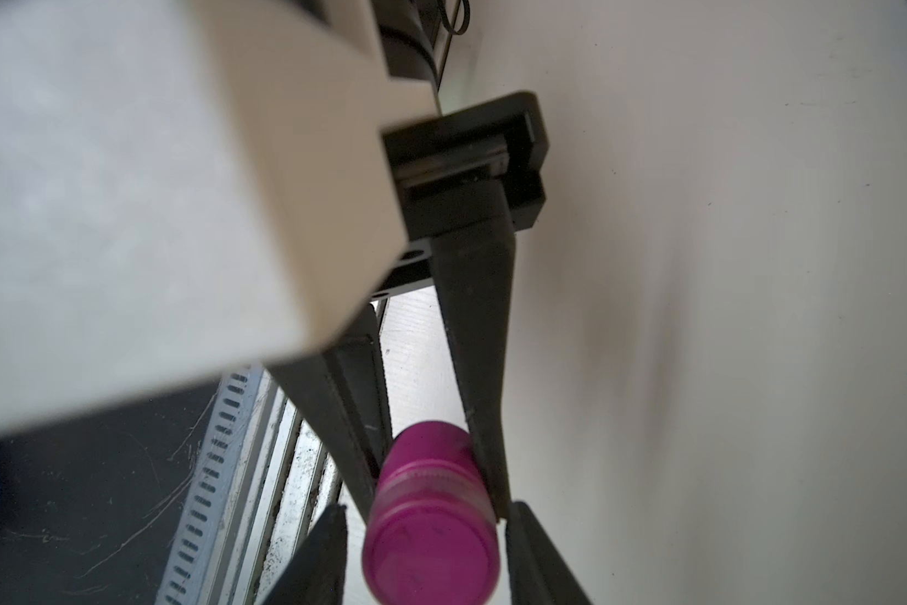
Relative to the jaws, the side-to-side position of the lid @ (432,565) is 0.003 metres to the right.
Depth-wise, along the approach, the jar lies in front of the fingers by 0.013 metres.
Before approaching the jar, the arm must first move 0.002 metres to the right and 0.012 metres up.
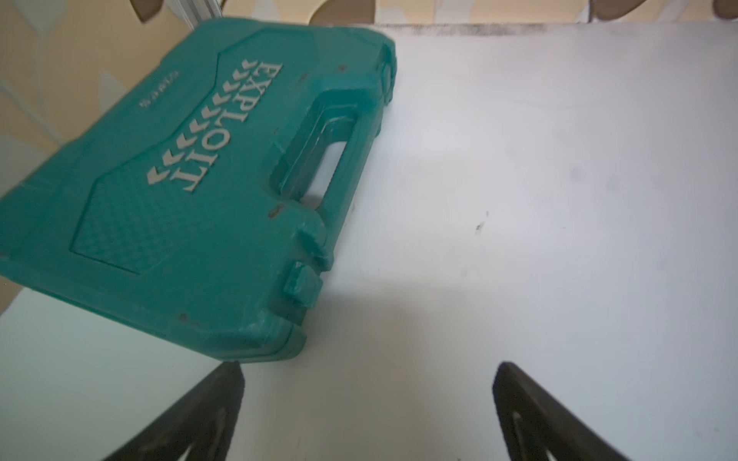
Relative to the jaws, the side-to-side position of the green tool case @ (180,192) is 0.101 metres to the left.
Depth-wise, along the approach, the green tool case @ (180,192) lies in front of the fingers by 0.069 metres.
